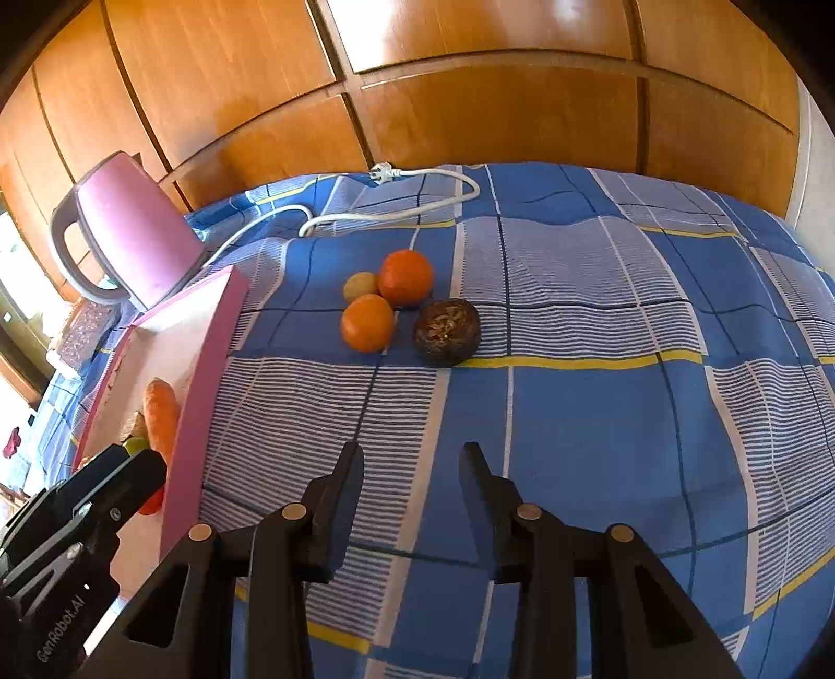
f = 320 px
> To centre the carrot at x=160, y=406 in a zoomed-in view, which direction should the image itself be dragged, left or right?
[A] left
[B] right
[B]
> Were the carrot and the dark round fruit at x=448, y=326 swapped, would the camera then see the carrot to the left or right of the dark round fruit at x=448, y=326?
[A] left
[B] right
[B]
